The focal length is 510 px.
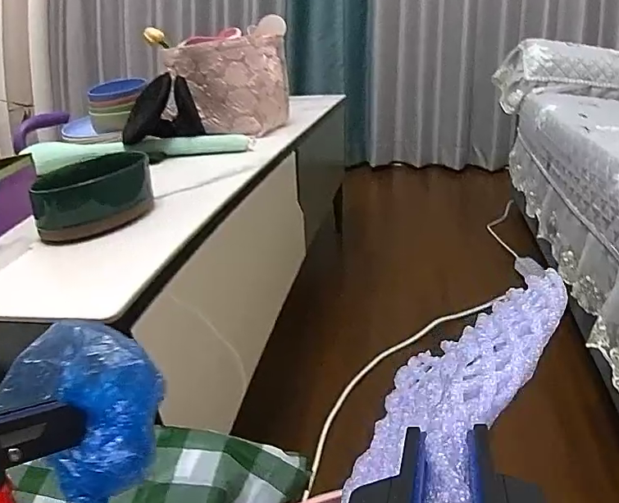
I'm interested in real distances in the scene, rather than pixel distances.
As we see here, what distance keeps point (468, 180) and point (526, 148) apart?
0.661 metres

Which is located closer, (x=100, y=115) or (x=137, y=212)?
(x=137, y=212)

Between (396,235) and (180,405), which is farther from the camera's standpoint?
(396,235)

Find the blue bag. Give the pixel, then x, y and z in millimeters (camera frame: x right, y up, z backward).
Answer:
(93, 400), at (-89, -54, -183)

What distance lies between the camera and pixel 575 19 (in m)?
1.732

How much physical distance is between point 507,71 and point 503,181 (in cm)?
54.4

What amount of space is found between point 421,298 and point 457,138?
3.795 ft

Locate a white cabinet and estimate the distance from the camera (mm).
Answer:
(183, 259), 444 mm

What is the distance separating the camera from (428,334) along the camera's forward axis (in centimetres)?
99.1

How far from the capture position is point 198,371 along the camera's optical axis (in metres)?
0.475

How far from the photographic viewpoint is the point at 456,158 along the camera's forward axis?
2092 mm

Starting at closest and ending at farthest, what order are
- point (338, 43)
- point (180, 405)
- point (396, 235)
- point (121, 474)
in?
point (121, 474), point (180, 405), point (396, 235), point (338, 43)

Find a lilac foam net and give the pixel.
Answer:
[478,358]

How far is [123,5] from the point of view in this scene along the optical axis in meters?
2.042

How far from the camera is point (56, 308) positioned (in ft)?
1.176

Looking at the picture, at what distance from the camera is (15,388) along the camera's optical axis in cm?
18.5

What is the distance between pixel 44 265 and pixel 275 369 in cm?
56.7

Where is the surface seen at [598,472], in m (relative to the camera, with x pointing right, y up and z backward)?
(0.414, -0.322, -0.596)

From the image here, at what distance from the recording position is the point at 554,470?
0.621 metres

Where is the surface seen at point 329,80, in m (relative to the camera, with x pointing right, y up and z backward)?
(0.052, 0.700, -2.000)
